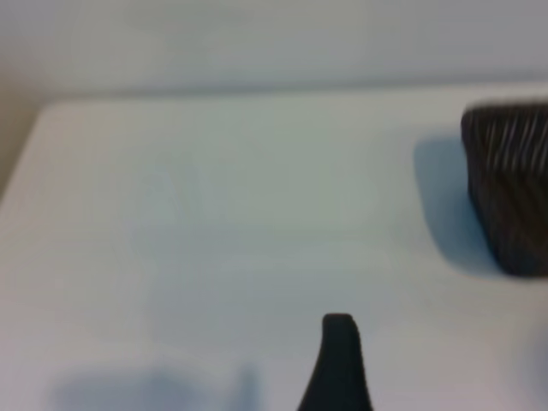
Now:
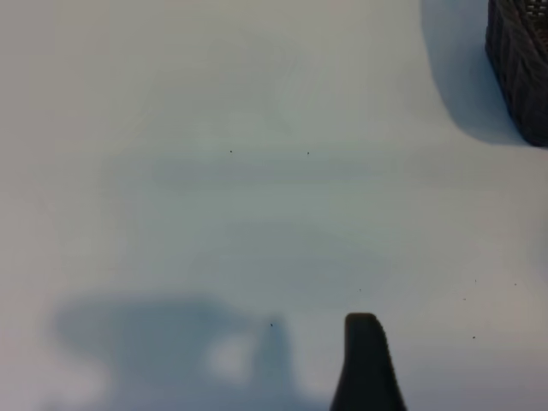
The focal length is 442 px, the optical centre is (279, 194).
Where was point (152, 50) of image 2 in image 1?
[185, 190]
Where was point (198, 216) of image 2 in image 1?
[221, 333]
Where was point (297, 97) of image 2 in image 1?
[300, 228]
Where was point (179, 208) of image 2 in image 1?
[206, 326]
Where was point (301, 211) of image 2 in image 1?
[304, 329]
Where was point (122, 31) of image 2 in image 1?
[161, 174]
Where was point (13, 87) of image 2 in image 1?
[76, 224]
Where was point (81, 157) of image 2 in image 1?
[129, 284]
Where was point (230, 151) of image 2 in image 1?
[247, 276]
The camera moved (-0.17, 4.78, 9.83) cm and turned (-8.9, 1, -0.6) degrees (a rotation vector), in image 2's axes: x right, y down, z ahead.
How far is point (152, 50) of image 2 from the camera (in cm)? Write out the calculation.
Match in image 1: (185, 190)
Lens distortion: small
Corrected for the turn = (185, 190) rotated by (8.9, -1, 0.6) degrees = (176, 119)
Disparity in y = 119 - 50 = 69 px
Pixels from centre = 119 - 194 = -75 px
Depth = (focal length × move down - pixels from centre × move ahead) / disparity = (442 × 4.78 - (-75) × 9.83) / 69 = (2112.76 - (-737.25)) / 69 = 2850.01 / 69 = 41.3 cm
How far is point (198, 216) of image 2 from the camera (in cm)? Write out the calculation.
Match in image 1: (221, 333)
Lens distortion: small
Corrected for the turn = (221, 333) rotated by (8.9, -1, 0.6) degrees = (214, 260)
Disparity in y = 260 - 216 = 44 px
Pixels from centre = 260 - 194 = 66 px
Depth = (focal length × move down - pixels from centre × move ahead) / disparity = (442 × 4.78 - 66 × 9.83) / 44 = (2112.76 - 648.78) / 44 = 1463.98 / 44 = 33.3 cm
